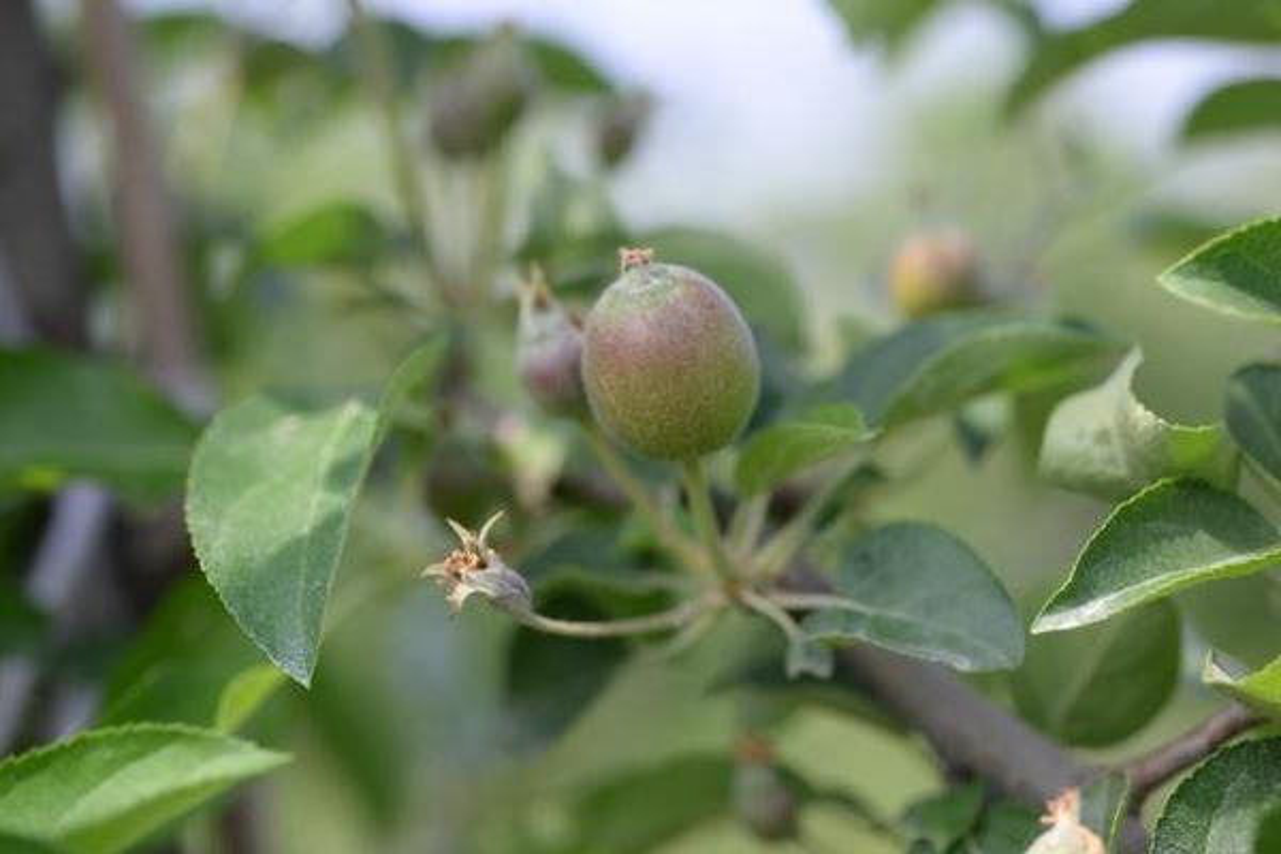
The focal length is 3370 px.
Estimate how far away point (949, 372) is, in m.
0.454
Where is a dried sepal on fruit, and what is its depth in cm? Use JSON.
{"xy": [479, 573], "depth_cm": 39.6}
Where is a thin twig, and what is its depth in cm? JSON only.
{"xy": [624, 624], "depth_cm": 43.0}
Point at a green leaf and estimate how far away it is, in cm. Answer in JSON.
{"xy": [285, 507], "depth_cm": 41.5}
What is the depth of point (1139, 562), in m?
0.387
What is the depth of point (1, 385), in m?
0.518
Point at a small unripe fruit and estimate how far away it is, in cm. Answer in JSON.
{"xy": [669, 361], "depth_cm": 40.4}
